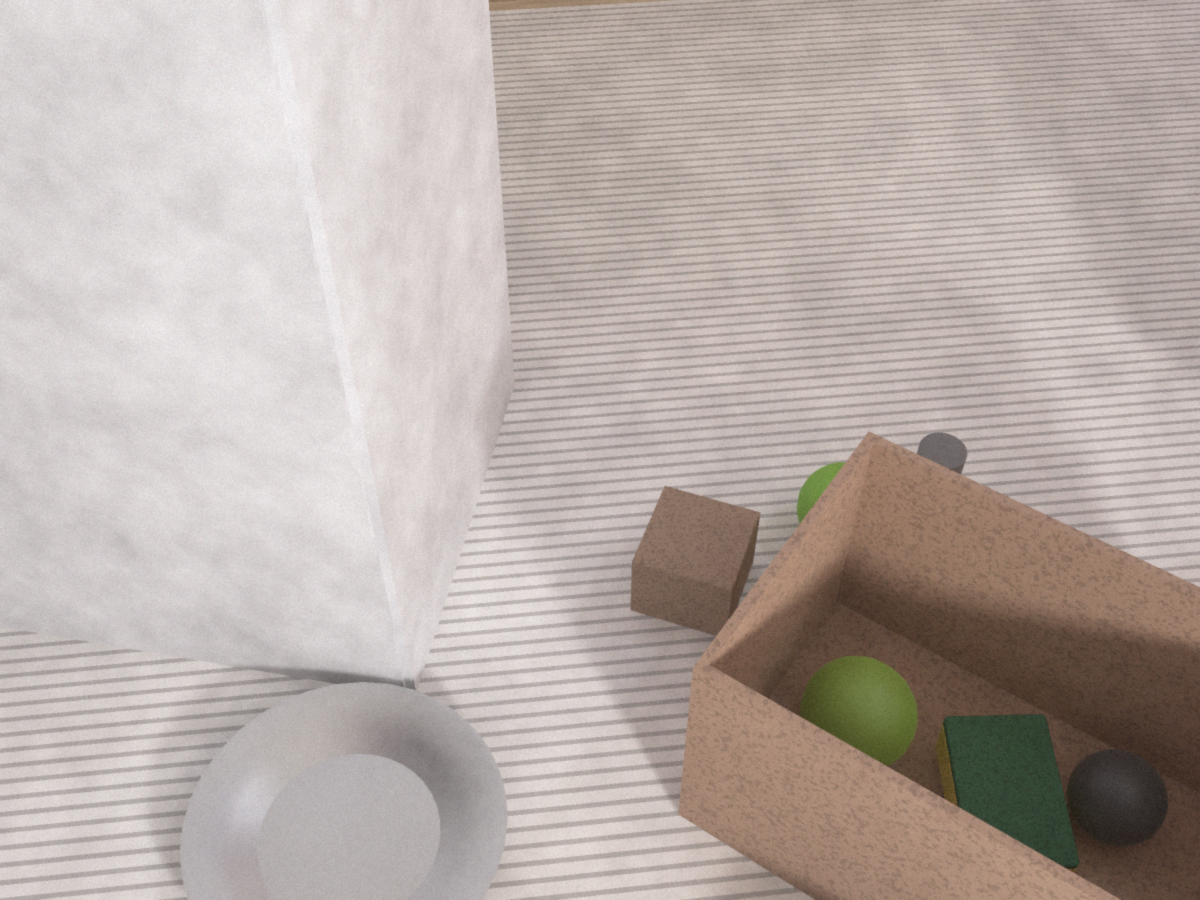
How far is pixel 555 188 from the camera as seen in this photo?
4.027ft

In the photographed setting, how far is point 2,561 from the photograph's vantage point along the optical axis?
848 mm

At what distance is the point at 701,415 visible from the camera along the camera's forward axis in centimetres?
104.4

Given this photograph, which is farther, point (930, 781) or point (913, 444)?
point (913, 444)

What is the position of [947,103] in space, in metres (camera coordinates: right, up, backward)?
(0.341, 0.340, -1.315)

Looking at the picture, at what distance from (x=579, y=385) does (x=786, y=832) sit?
42.6 cm

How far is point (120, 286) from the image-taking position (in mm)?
633

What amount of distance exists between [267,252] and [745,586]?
460 mm

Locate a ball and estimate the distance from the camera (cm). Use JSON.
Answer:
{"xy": [1117, 798], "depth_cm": 77.4}

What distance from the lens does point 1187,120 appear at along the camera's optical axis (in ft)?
4.255

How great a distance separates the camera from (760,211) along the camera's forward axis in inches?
47.49

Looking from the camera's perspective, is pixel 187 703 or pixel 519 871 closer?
pixel 519 871

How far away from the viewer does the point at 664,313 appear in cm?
111.9

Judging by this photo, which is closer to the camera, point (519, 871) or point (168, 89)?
point (168, 89)

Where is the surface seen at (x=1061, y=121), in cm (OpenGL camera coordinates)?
(44.6, 31.8, -129.6)

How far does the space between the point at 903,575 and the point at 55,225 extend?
543 mm

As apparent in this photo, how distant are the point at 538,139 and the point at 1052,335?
0.506 m

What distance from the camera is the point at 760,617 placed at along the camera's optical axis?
2.462ft
